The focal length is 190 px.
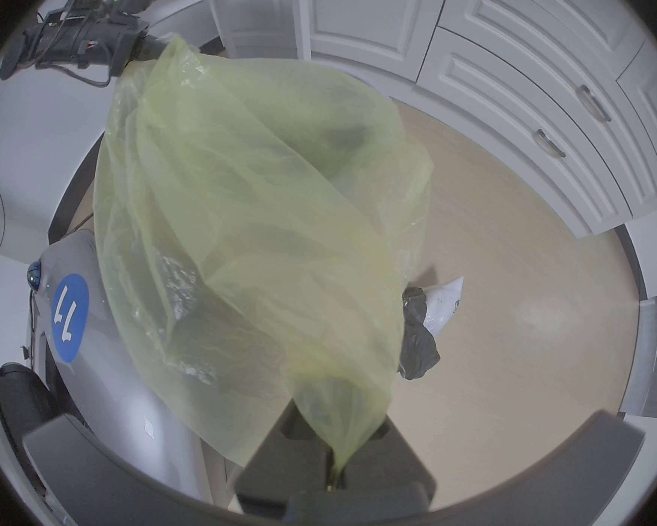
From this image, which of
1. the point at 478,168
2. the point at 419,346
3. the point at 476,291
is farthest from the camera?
the point at 478,168

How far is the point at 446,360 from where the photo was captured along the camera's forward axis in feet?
1.079

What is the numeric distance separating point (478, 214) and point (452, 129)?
0.294m

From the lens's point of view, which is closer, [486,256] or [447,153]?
[486,256]

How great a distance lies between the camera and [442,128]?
45.5 cm

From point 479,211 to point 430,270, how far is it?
0.731 feet

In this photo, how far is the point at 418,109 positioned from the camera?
468 millimetres

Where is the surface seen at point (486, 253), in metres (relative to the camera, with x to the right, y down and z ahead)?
(0.370, -0.022, 0.375)

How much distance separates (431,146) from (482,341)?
19.60 inches

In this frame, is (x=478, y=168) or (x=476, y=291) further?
(x=478, y=168)

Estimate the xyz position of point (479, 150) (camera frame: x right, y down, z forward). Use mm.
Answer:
(455, -338, 441)

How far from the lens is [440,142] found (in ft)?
1.451

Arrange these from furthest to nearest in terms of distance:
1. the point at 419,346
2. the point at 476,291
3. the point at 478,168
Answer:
the point at 478,168
the point at 476,291
the point at 419,346

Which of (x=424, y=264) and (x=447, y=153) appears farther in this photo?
(x=447, y=153)

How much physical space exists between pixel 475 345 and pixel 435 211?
1.006 ft

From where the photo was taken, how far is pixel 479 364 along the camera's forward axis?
325 mm

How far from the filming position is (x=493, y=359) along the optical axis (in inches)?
12.83

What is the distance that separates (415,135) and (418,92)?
0.488 ft

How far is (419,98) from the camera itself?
0.431 meters

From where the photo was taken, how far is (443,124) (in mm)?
460

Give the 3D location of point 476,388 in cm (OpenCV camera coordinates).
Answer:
(32.6, 27.6, 31.5)

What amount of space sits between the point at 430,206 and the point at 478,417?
1.666 feet

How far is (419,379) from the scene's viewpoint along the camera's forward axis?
12.77 inches
